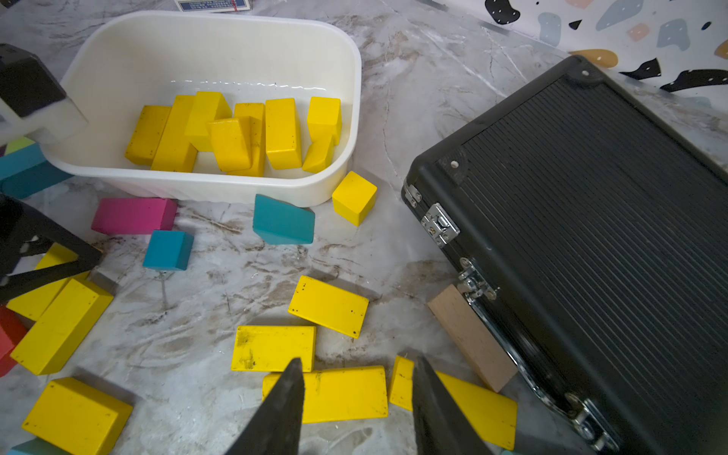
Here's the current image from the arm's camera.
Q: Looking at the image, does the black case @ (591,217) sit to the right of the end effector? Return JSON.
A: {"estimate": true}
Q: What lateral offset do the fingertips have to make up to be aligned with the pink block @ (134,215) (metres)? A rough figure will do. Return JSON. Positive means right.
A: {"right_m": -0.20}
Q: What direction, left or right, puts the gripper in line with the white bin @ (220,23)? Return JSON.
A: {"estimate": "left"}
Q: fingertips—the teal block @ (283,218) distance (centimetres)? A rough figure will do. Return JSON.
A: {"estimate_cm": 15}
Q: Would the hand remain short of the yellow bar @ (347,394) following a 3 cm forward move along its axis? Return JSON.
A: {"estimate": true}
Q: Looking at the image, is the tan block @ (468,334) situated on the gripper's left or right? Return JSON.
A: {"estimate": "right"}
